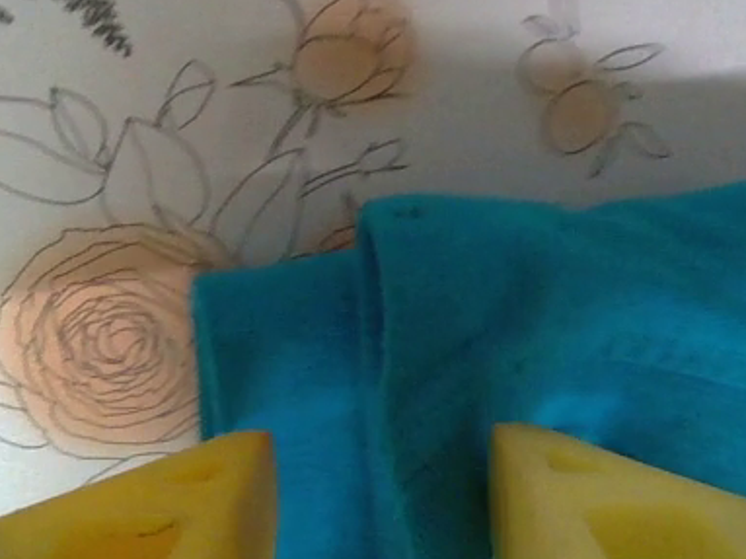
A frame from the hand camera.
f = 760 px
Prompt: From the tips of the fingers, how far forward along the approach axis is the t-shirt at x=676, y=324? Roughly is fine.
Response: approx. 1 centimeter

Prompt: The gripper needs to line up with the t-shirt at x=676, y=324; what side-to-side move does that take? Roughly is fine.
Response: right 4 centimeters

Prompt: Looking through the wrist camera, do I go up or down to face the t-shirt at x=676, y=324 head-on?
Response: up

